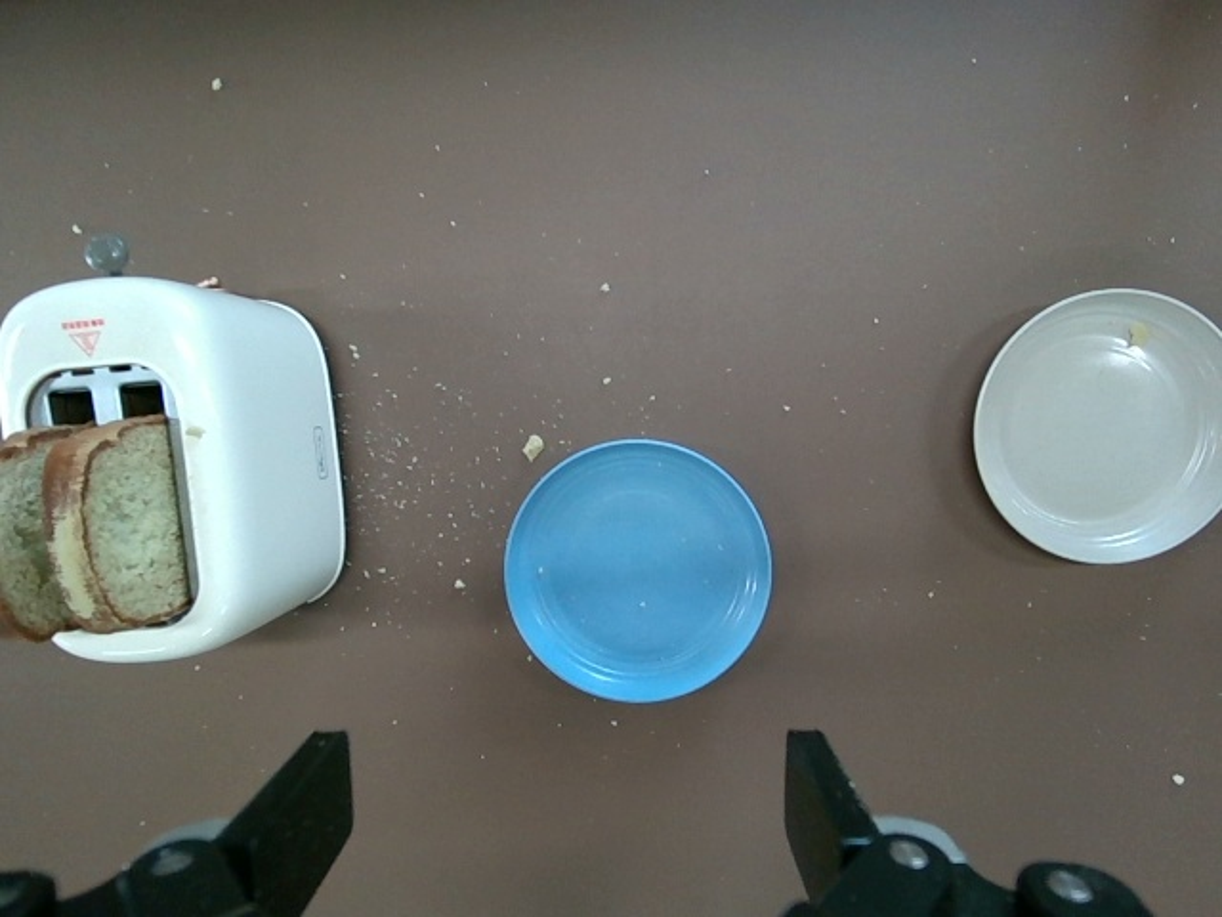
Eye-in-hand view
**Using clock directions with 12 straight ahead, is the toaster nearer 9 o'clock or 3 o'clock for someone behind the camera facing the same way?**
9 o'clock

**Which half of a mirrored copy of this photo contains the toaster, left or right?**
right

